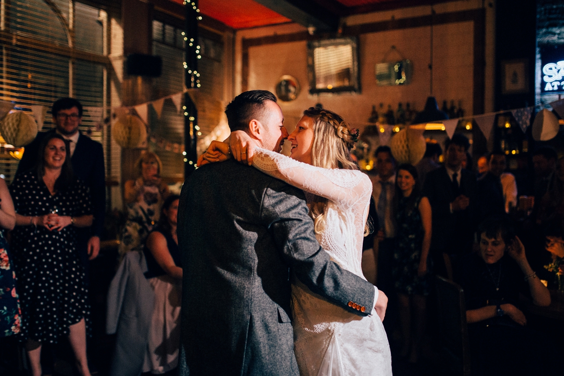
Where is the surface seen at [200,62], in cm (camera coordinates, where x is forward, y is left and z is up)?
(811, 143, 221)

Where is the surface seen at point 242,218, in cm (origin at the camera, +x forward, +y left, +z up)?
(130, 11, -9)

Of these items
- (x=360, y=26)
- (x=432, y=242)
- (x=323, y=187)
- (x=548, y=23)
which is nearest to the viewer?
(x=323, y=187)

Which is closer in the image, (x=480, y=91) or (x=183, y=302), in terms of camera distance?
(x=183, y=302)

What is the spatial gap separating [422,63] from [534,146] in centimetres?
198

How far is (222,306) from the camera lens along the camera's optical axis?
131cm

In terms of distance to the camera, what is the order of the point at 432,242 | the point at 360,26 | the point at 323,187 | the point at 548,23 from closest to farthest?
1. the point at 323,187
2. the point at 432,242
3. the point at 548,23
4. the point at 360,26

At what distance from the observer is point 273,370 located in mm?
1294

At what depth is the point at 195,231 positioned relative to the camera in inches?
55.2

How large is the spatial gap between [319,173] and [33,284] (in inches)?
86.6

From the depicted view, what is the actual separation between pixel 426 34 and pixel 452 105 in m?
1.19

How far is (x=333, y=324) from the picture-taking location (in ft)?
4.56

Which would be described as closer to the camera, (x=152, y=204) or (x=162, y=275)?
(x=162, y=275)

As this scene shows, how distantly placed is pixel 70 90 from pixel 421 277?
15.8 ft

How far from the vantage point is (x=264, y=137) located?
1.47 meters

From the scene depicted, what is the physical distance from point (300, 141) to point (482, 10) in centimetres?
611

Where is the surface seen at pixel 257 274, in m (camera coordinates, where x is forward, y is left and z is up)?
(1.30, 0.07, -0.24)

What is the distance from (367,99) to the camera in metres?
7.41

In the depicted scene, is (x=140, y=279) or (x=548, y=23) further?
(x=548, y=23)

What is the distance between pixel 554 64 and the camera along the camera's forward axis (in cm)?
617

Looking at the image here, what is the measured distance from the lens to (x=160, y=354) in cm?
301

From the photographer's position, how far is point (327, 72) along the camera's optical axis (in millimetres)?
7664

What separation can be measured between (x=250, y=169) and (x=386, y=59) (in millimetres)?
6462
